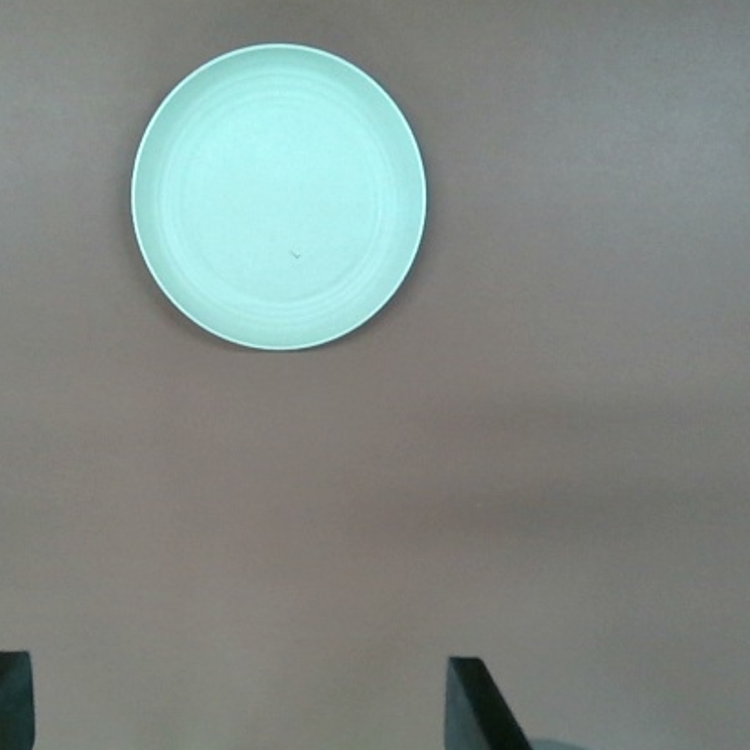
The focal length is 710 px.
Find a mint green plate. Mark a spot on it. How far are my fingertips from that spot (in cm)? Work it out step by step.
Where the fingertips would meet: at (245, 672), depth ~ 16.4 cm
Mint green plate: at (281, 175), depth ~ 55.6 cm
Ahead = object depth - fingertip depth = 55.6 - 16.4 = 39.2 cm
Right of the fingertips ~ 0.2 cm
Down from the fingertips ~ -25.0 cm
Straight-line distance = sqrt(ahead**2 + right**2 + down**2) = sqrt(39.2**2 + 0.2**2 + (-25.0)**2) = 46.5 cm
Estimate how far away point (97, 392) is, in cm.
60.1
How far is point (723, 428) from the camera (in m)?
0.623
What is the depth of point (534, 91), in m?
0.547
